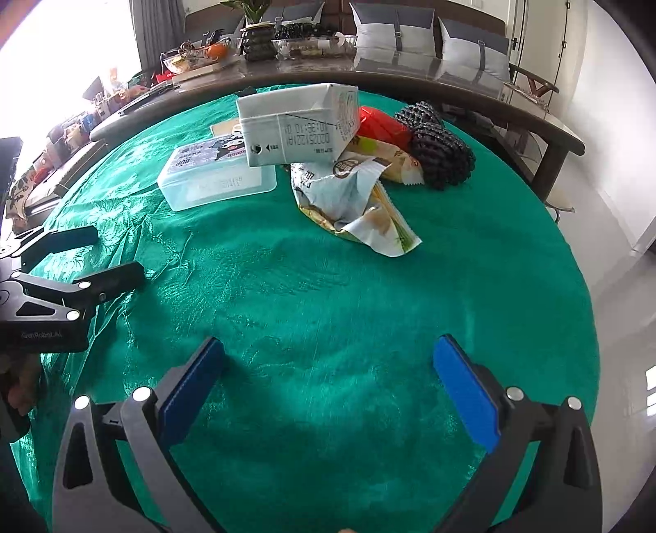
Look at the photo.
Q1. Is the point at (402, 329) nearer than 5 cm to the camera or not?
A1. No.

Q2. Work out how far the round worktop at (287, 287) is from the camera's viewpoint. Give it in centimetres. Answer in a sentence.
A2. The distance between the lens and the round worktop at (287, 287) is 12.9 cm.

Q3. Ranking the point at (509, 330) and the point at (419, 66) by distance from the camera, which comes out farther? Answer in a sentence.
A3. Of the pair the point at (509, 330) and the point at (419, 66), the one farther out is the point at (419, 66).

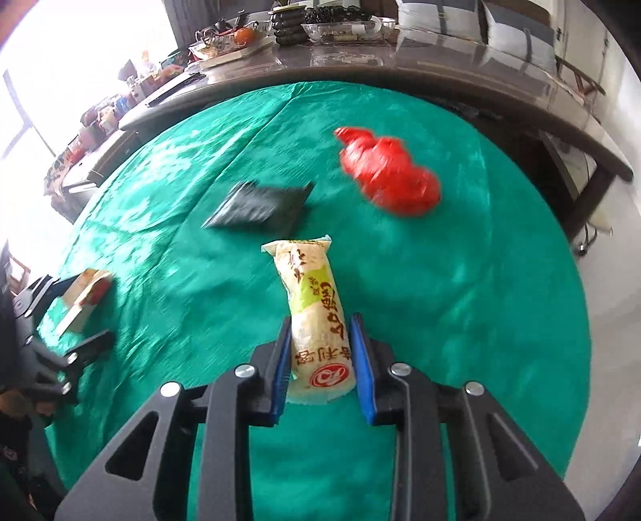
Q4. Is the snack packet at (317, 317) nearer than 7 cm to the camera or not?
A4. No.

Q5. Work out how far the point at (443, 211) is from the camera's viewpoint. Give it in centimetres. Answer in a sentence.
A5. The distance between the lens and the point at (443, 211) is 16.4 cm.

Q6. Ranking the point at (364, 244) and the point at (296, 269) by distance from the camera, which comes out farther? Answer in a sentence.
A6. Of the pair the point at (364, 244) and the point at (296, 269), the one farther out is the point at (364, 244).

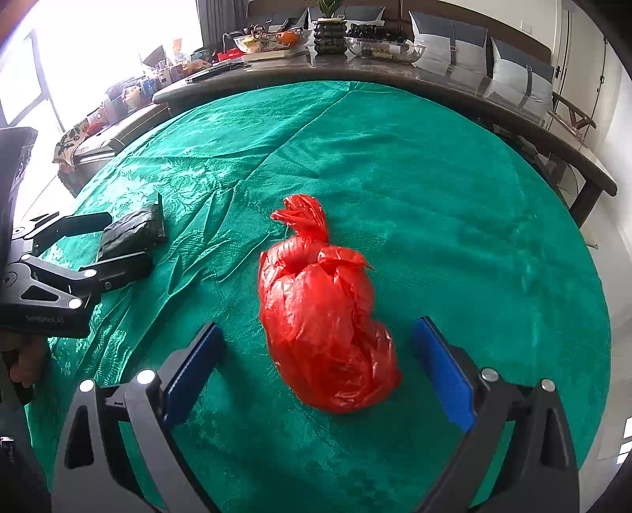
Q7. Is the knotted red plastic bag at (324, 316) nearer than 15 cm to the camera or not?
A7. Yes.

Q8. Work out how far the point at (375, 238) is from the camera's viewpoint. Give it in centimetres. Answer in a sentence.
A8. The distance between the lens and the point at (375, 238) is 14.3 cm.

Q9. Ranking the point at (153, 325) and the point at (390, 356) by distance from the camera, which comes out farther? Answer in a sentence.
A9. Of the pair the point at (153, 325) and the point at (390, 356), the one farther out is the point at (153, 325).

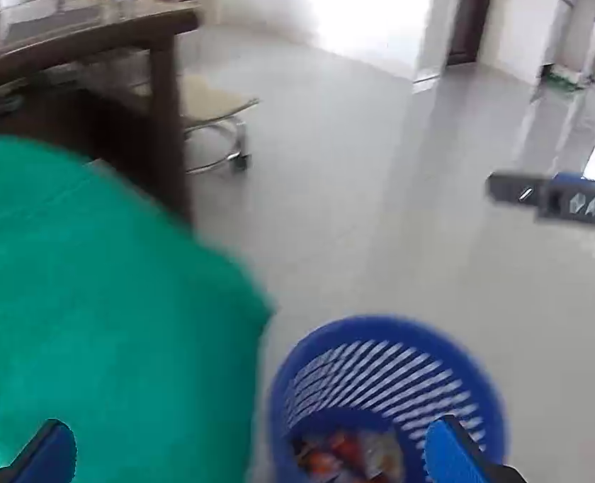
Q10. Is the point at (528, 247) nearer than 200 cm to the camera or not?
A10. Yes.

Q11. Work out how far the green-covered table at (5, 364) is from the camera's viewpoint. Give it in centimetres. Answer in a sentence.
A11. The distance between the lens and the green-covered table at (5, 364) is 13.7 cm.

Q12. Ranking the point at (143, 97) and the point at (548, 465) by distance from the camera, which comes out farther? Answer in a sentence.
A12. Of the pair the point at (143, 97) and the point at (548, 465), the one farther out is the point at (143, 97).

